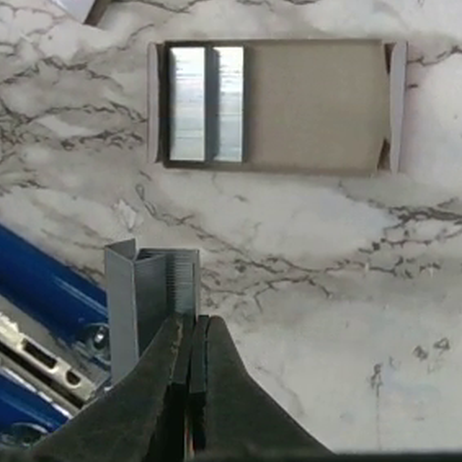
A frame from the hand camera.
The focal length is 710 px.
So how long's the box at pixel x=266, y=105? -> 7.8 cm
gripper aperture needed for the box at pixel x=266, y=105? -> 4.0 cm
